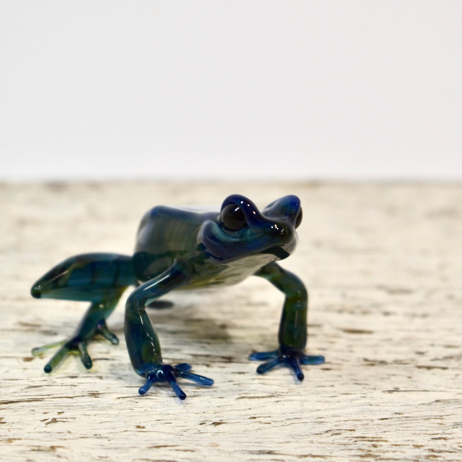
Input: Tell me how far into the scene the glass frog sculpture sits, measured from the camera. Answer in mm.
Output: 215 millimetres
